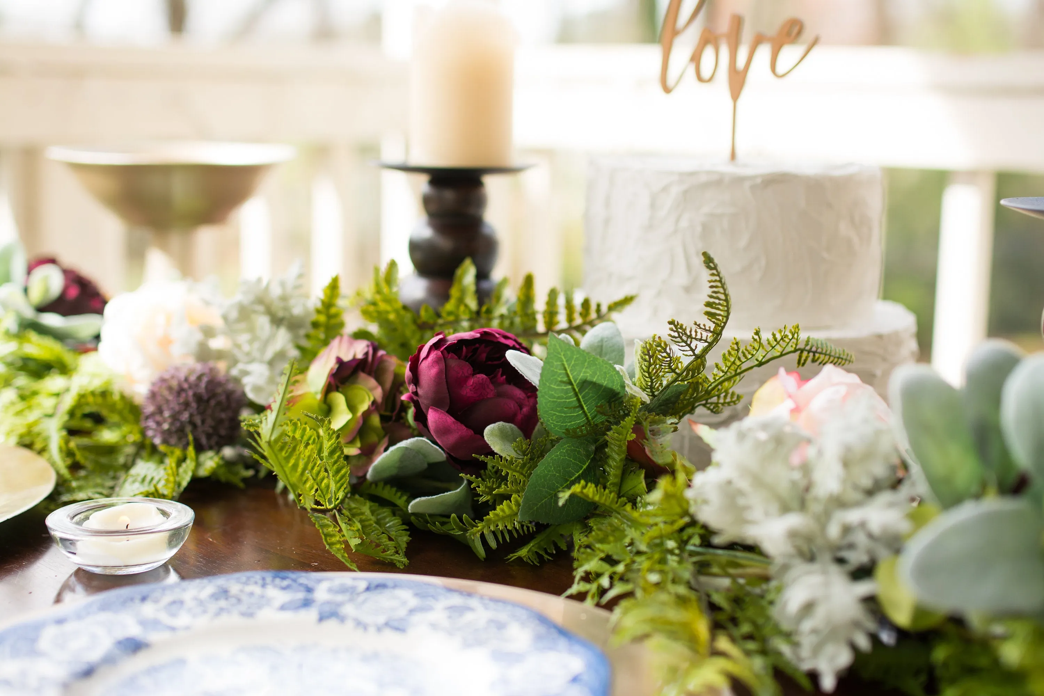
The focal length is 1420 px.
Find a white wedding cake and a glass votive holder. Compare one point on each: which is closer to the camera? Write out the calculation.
White wedding cake: at (753, 251), depth ≈ 74.9 cm
Glass votive holder: at (118, 539), depth ≈ 62.3 cm
Comparison: 62.3 < 74.9
Closer to the camera: glass votive holder
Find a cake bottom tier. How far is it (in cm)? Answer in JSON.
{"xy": [857, 340], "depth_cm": 73.9}
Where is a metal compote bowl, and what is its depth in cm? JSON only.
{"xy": [172, 189], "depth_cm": 98.5}
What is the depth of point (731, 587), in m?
0.559
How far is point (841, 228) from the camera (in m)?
0.756
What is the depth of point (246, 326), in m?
0.770
